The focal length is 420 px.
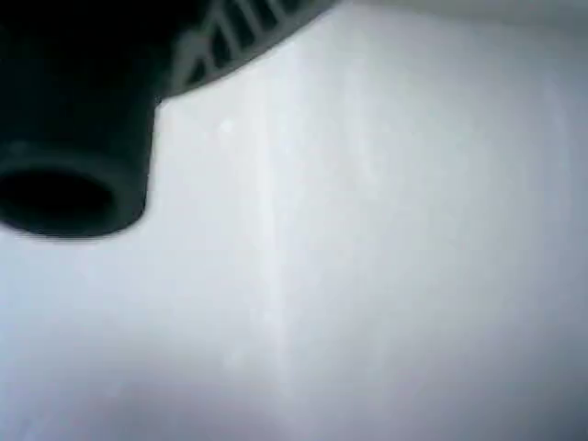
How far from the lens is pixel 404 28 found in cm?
16.7

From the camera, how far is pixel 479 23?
6.53 inches

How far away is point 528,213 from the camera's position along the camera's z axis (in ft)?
0.645

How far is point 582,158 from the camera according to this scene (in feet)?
0.609

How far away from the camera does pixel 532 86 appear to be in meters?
0.175

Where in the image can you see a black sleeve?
(69,188)
